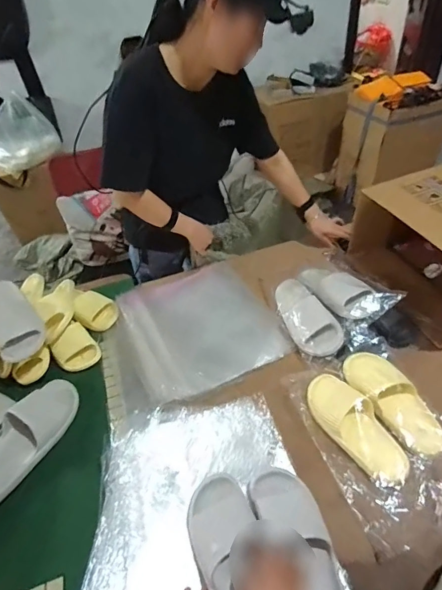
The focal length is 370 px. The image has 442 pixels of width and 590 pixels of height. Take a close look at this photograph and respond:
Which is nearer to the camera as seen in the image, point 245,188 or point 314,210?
point 314,210

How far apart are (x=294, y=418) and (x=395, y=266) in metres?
0.573

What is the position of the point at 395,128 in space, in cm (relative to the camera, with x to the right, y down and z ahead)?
(84.7, -80.5, 179.6)

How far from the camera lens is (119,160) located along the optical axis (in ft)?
2.984

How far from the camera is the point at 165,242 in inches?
45.84

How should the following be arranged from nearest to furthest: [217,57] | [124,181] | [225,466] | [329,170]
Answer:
[225,466] < [217,57] < [124,181] < [329,170]

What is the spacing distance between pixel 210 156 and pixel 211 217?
6.84 inches

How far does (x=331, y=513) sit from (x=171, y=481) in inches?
12.26

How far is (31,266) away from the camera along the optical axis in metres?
2.244

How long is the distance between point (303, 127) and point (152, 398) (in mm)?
1882

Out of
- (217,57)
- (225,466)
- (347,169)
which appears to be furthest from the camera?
(347,169)

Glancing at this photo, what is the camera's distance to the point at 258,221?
152.5 centimetres

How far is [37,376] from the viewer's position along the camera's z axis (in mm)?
906

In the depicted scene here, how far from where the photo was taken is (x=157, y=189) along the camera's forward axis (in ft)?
3.282

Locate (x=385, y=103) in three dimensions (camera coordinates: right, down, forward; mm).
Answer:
(784, -906, 1767)

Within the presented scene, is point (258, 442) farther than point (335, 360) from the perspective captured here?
No

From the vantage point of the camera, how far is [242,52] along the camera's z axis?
0.810 meters

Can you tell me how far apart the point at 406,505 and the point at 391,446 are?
9.8 centimetres

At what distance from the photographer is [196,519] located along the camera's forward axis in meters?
0.632

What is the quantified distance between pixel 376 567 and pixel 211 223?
89.8cm

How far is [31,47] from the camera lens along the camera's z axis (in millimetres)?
2036

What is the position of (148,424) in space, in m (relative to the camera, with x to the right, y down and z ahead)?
(-0.153, 0.275, 0.783)

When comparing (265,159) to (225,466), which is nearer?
(225,466)
